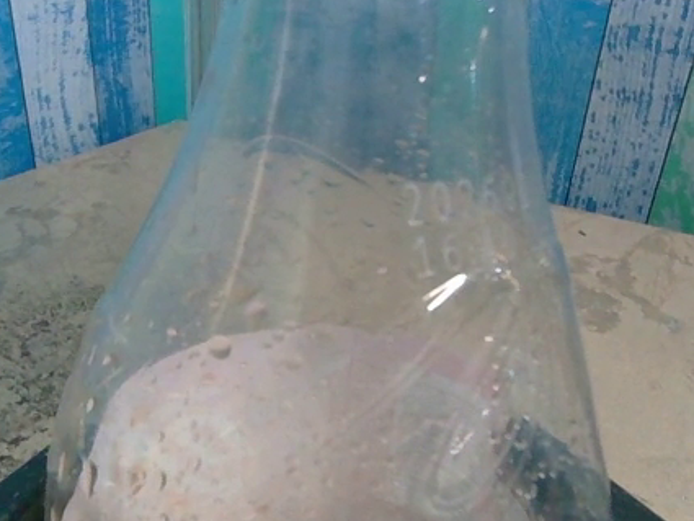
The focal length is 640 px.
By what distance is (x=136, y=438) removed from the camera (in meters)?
0.08

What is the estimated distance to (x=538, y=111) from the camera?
2.234 ft

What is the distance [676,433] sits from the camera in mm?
358

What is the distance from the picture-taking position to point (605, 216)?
63.1cm

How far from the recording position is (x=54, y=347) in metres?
0.37

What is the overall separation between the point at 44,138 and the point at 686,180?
2.147 feet

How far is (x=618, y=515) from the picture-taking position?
75mm

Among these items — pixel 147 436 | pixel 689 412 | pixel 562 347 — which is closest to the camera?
pixel 147 436

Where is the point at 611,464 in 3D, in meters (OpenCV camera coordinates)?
(0.132, 0.102, 0.333)

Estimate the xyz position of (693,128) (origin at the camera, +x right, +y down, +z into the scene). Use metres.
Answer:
(0.330, -0.127, 0.626)

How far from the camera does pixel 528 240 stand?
548mm

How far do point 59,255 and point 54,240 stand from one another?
0.091 feet

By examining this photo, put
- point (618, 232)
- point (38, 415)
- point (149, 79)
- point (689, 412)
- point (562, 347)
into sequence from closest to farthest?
point (38, 415), point (689, 412), point (562, 347), point (618, 232), point (149, 79)

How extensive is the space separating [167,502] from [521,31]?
2.159ft

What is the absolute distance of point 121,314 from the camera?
1.304ft

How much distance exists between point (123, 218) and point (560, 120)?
451 millimetres

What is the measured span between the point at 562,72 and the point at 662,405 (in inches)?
15.40

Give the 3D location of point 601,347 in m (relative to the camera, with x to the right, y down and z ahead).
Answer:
(0.165, 0.056, 0.428)

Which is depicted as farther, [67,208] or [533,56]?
[533,56]

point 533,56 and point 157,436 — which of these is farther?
point 533,56

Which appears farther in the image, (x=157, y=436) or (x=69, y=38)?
(x=69, y=38)

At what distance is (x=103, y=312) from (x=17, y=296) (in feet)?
0.24

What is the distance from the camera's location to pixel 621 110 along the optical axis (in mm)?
646
